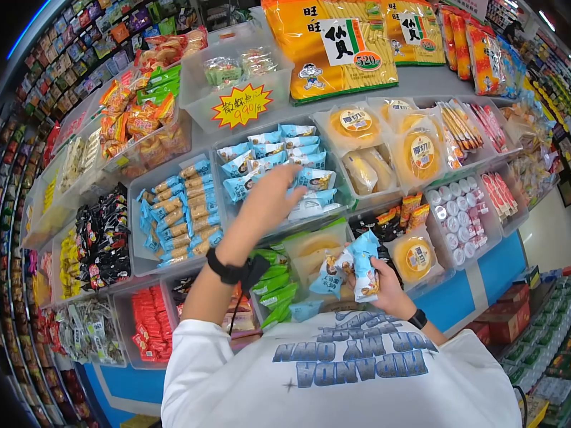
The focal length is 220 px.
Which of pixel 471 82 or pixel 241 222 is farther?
pixel 471 82

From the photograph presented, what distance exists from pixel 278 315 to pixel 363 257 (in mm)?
297

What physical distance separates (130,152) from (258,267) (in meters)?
0.45

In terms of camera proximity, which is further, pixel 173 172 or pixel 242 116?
pixel 173 172

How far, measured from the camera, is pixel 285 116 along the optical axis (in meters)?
0.57

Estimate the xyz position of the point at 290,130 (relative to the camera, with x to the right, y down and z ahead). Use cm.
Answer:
(1.1, -22.8, 57.0)

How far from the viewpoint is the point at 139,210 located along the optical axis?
1.841 feet

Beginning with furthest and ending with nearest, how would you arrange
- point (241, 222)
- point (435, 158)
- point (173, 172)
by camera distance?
point (173, 172) → point (435, 158) → point (241, 222)

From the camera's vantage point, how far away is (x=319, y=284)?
0.46 m

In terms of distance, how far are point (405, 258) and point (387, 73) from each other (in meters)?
0.60

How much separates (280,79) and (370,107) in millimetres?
258

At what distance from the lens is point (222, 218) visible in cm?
51.9

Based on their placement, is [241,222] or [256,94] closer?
[241,222]

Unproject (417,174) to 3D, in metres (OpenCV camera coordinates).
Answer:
(0.298, -0.093, 0.429)

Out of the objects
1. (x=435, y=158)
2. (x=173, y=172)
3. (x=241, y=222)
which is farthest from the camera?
(x=173, y=172)

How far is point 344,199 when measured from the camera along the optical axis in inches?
22.70

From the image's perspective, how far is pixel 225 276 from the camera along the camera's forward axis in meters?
0.32

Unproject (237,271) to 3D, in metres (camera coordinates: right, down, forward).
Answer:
(-0.076, 0.089, 0.330)

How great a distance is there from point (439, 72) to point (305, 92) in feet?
2.16

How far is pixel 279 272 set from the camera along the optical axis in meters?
0.57

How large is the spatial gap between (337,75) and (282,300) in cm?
65.0

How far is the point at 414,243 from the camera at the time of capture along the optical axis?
56.4 cm

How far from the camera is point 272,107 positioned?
1.883ft
